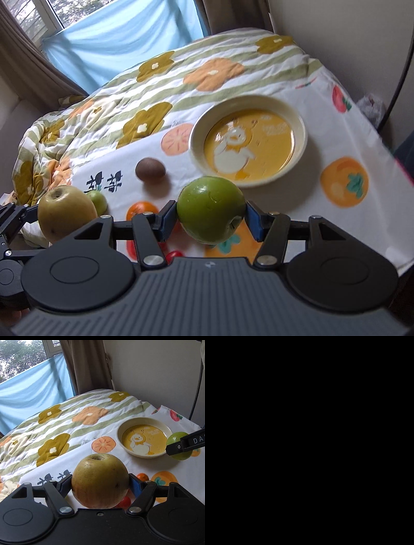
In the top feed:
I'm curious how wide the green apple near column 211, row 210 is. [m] 0.045 m
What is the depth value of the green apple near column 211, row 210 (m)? 0.115 m
